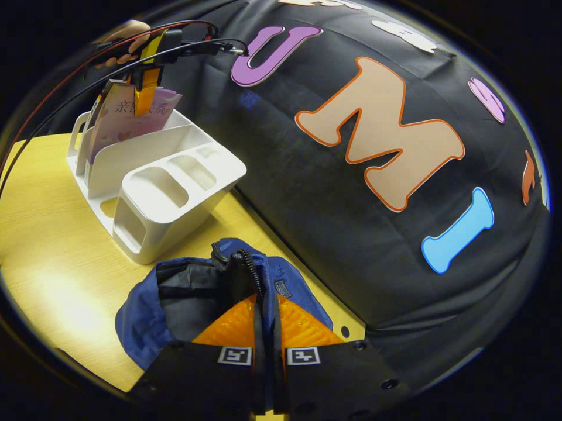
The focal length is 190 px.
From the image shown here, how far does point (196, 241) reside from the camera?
391mm

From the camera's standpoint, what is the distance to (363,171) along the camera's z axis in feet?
1.369

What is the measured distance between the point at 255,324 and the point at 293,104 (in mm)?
524

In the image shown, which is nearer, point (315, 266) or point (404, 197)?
point (404, 197)

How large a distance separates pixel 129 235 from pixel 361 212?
510mm

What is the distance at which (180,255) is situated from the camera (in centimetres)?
32.8

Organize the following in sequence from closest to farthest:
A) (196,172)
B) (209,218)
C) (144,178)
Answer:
(144,178) → (196,172) → (209,218)

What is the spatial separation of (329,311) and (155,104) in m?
0.786

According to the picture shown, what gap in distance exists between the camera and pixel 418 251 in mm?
409

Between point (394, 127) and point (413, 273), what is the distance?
45.6cm

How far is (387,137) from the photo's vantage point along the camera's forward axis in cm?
35.2

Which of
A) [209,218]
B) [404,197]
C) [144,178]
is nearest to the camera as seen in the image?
[144,178]

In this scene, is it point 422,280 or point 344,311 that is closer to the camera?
point 422,280

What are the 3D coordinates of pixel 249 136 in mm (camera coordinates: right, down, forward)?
(-92, -255, 521)

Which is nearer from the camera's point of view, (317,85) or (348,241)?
(317,85)

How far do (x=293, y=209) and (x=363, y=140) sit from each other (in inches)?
11.42

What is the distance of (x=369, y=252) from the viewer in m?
0.482

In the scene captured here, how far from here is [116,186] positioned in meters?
0.270

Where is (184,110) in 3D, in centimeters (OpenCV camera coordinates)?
(-39.9, -49.0, 61.1)

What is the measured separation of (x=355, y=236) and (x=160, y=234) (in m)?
0.463

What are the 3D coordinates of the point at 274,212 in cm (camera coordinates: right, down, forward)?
(-1.9, 0.7, 57.3)

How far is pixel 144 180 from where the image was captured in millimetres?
219

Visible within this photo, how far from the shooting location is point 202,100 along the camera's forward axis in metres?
0.561
